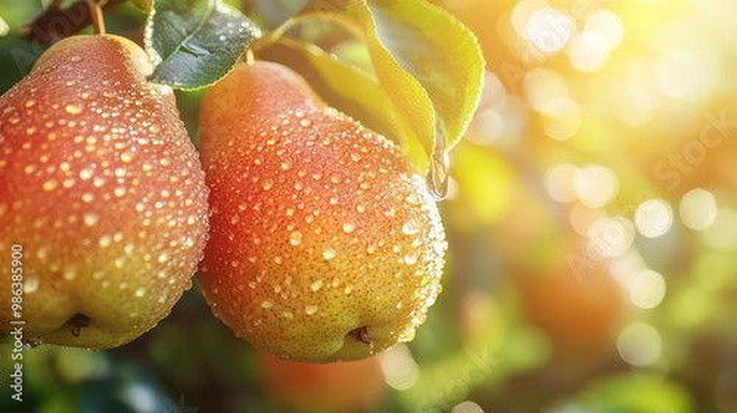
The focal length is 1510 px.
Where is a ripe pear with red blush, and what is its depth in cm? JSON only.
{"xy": [311, 221], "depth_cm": 40.3}
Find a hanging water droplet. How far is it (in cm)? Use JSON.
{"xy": [438, 168], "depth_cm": 42.9}
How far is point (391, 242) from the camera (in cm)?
40.8
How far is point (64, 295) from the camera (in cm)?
37.3
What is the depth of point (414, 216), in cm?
41.8
